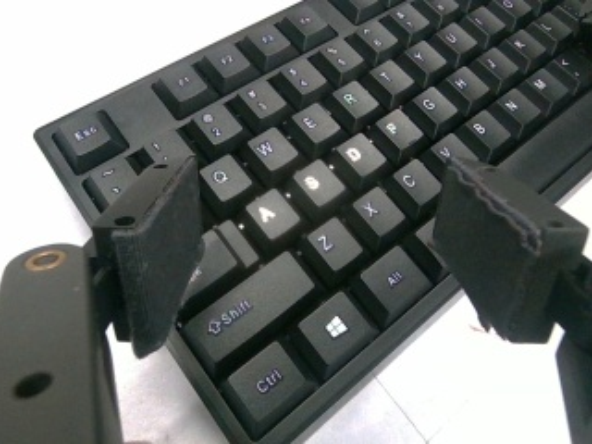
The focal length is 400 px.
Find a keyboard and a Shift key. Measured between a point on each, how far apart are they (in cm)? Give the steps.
Keyboard: at (322, 108), depth ≈ 14.4 cm
Shift key: at (235, 324), depth ≈ 11.2 cm
Gap in the image plane ≈ 7.5 cm
Depth gap = 14.4 - 11.2 = 3.2 cm
Total distance = √(gap in the image plane² + depth gap²) = √(7.5² + 3.2²) = 8.2 cm
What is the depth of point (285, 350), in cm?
11.2
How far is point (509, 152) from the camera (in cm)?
15.0
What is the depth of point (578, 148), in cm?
14.8
